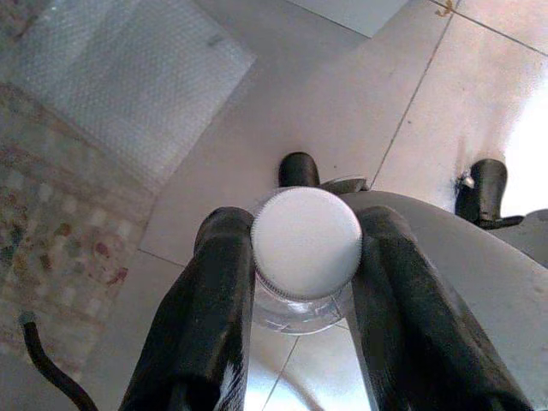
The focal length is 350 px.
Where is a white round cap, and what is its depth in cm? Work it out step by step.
Location: (305, 230)
Opposite edges: (306, 187), (306, 299)
Size in the image = 299 − 187 = 112 px
True size ≈ 2.7 cm
Distance = focal length × true size ÷ size in the image = 350 × 2.7 ÷ 112 = 8.4 cm
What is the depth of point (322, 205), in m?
0.087
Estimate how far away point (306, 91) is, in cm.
57.8
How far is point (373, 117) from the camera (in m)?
0.595
